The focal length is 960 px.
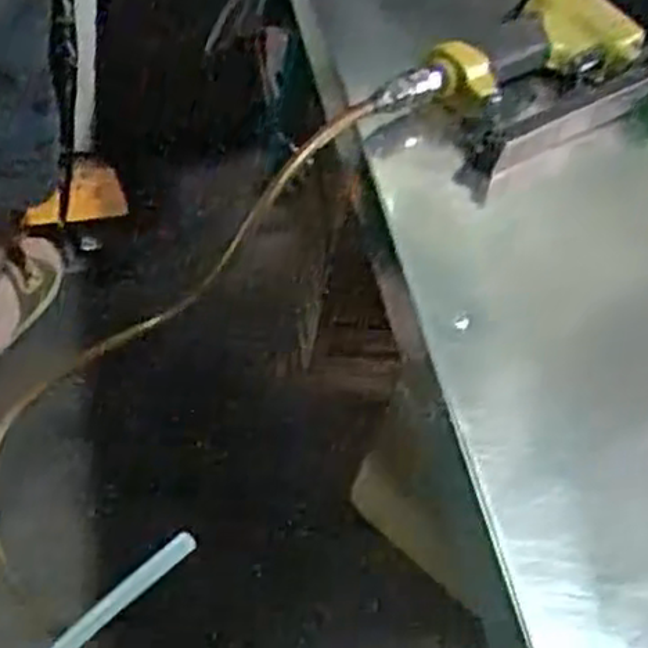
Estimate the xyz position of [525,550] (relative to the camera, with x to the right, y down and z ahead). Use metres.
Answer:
(0.095, 0.107, 0.452)

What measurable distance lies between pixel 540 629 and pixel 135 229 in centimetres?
114.9

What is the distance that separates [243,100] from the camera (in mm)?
1459

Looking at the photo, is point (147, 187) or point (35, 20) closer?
point (35, 20)

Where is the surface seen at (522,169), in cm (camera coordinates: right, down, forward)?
(13.5, -10.5, 65.7)

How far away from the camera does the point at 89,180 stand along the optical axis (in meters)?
1.411

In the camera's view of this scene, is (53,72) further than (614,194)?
Yes

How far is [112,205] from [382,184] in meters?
0.843

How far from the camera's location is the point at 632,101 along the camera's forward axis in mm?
709

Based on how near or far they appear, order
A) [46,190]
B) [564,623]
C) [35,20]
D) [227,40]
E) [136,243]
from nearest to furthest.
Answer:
[564,623], [35,20], [46,190], [227,40], [136,243]

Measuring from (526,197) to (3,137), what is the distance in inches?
25.79

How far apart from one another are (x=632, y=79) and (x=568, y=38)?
0.190 feet

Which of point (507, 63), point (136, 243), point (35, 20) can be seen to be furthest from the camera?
point (136, 243)

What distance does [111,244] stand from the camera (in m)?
1.488

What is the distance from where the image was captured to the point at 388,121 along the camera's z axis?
2.191 feet

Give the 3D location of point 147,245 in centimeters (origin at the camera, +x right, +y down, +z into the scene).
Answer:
(-27.3, -12.1, 148.3)

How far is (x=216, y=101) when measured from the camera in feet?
4.756

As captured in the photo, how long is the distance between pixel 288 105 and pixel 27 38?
630 mm

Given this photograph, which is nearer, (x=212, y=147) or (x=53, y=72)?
(x=53, y=72)

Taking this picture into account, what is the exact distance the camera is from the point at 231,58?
1383 millimetres

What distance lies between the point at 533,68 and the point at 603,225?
0.146 meters

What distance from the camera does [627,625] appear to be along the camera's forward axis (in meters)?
0.429

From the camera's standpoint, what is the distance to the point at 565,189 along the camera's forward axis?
0.669m
